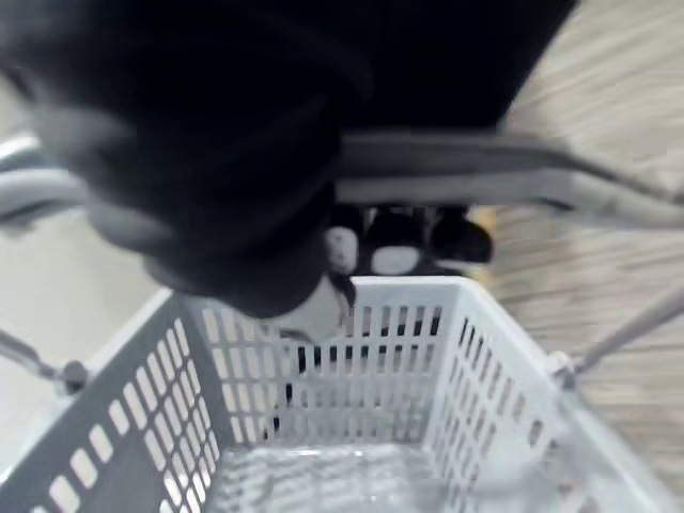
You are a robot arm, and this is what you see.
- Nearer to camera: the spot at pixel (111, 400), or the spot at pixel (81, 185)?
[A] the spot at pixel (111, 400)
[B] the spot at pixel (81, 185)
- [B] the spot at pixel (81, 185)
- Estimate how far from the lens the spot at pixel (201, 399) is.
[A] 15.4cm
[B] 3.9cm
[C] 7.7cm
[D] 30.4cm
- [D] 30.4cm
- Give the depth of the spot at pixel (571, 166) relative to the camera.
[A] 6.7cm
[B] 3.7cm
- [A] 6.7cm
- Report the point-to-point distance between the spot at pixel (111, 400) and the spot at pixel (197, 288).
[A] 16.6cm
[B] 8.0cm
[C] 3.9cm
- [A] 16.6cm
